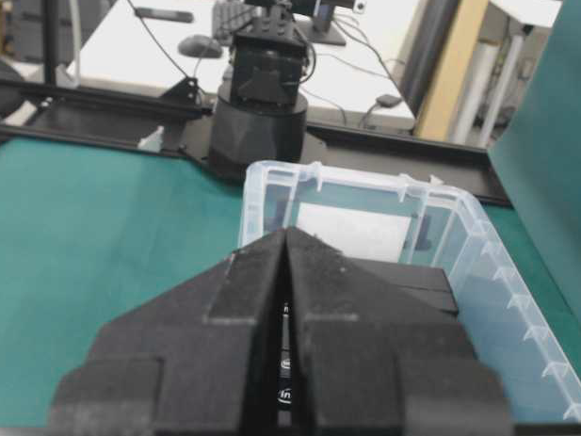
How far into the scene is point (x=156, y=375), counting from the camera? About 79 millimeters.
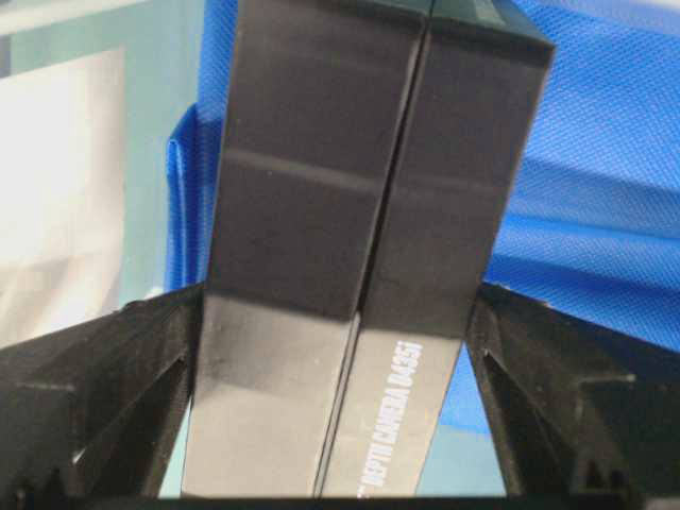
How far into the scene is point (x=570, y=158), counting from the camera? About 201 millimeters.
